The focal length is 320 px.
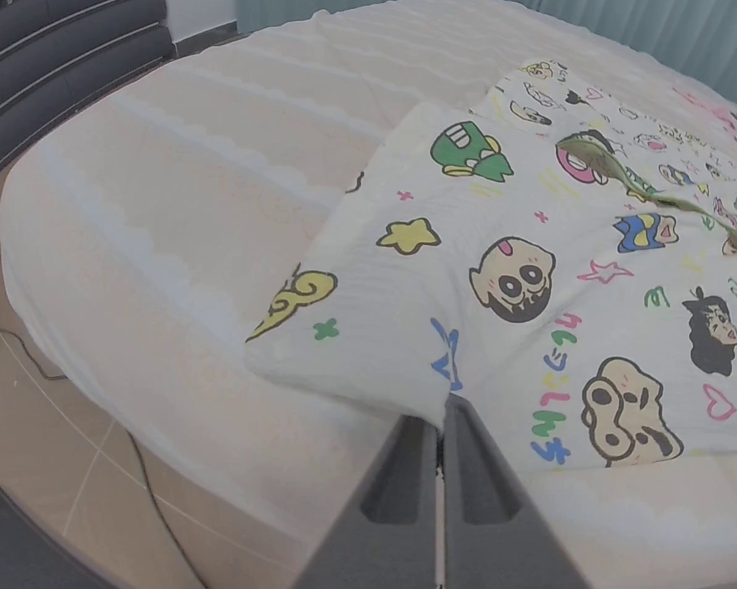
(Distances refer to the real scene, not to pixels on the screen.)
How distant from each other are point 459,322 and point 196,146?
19.4 cm

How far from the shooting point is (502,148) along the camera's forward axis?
160mm

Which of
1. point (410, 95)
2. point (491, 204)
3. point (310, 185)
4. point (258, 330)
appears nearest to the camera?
point (258, 330)

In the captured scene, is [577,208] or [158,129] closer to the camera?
[577,208]

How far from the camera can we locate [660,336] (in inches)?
4.23

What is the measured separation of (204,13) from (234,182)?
200.2 centimetres

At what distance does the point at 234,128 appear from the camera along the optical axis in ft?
0.654

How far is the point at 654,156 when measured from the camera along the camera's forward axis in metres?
0.217

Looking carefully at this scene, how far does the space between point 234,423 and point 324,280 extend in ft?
0.201

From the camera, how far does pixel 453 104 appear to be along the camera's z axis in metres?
0.237

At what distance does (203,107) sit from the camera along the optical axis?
21.7 centimetres

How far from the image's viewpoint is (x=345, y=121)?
209 millimetres

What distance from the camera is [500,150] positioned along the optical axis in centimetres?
15.9

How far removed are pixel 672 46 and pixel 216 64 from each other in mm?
1769

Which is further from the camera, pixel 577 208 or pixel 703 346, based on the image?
pixel 577 208

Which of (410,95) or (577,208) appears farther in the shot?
(410,95)

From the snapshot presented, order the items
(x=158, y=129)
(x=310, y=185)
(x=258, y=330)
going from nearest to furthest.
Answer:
(x=258, y=330), (x=310, y=185), (x=158, y=129)

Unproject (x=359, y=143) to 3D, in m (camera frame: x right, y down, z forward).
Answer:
(-0.009, -0.098, 0.195)

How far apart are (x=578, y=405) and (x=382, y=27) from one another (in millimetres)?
533

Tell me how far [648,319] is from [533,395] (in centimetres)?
7.3

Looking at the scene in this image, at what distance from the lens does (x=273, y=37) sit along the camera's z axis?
0.332m

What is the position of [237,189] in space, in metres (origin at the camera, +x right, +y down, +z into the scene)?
(-0.073, -0.054, 0.165)

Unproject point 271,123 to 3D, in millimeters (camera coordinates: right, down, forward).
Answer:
(-72, -116, 204)
